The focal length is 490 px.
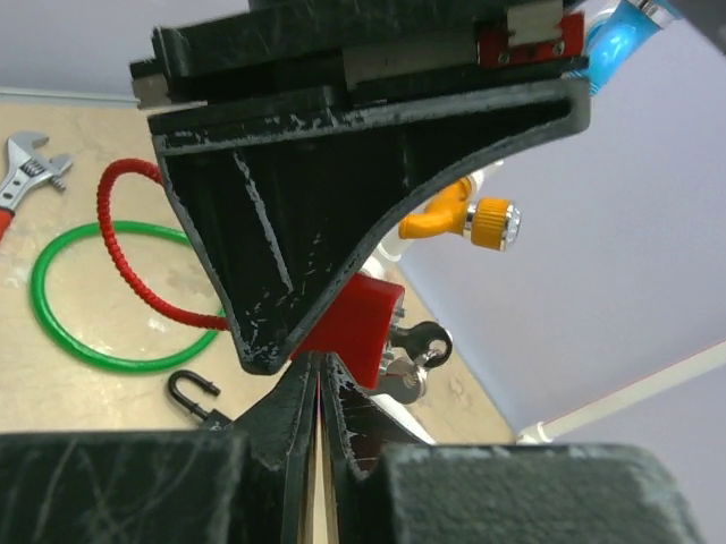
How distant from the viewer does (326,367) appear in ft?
0.399

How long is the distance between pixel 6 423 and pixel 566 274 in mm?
696

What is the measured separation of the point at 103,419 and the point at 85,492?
46.2 centimetres

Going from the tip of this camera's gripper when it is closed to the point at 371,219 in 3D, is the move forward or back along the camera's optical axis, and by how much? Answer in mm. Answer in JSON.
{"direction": "back", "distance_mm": 24}

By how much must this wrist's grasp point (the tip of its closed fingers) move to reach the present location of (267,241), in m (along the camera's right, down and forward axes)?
(-0.013, -0.036, -0.012)

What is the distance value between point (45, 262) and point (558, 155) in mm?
654

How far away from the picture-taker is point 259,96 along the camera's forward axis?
0.371ft

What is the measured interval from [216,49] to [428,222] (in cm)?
28.0

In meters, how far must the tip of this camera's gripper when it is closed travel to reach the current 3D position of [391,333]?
0.025

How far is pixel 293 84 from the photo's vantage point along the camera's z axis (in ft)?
0.364

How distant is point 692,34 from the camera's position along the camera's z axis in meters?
0.601

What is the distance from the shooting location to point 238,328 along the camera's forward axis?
153 millimetres

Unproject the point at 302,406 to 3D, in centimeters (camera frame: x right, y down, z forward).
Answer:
(-1.2, 2.6, 9.4)

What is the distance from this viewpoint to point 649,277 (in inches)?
26.55

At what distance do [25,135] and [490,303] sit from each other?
680 millimetres

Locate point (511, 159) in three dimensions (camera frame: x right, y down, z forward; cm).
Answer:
(21.8, -16.7, 75.1)

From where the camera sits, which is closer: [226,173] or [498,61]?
[498,61]

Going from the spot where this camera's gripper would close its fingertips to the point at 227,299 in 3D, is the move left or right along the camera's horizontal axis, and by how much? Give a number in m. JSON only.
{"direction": "left", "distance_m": 0.028}

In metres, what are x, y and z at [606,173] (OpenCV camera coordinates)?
(0.323, -0.131, 0.682)

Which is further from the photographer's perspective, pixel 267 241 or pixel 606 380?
pixel 606 380

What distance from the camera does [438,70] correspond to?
0.101 metres

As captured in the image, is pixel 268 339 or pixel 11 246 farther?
pixel 11 246

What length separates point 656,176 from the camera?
0.650m

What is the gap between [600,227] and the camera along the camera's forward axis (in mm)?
697

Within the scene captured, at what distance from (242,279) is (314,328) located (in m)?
0.027

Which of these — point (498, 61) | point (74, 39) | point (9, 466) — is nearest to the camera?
point (9, 466)

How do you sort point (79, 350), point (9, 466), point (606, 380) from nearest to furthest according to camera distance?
point (9, 466)
point (79, 350)
point (606, 380)
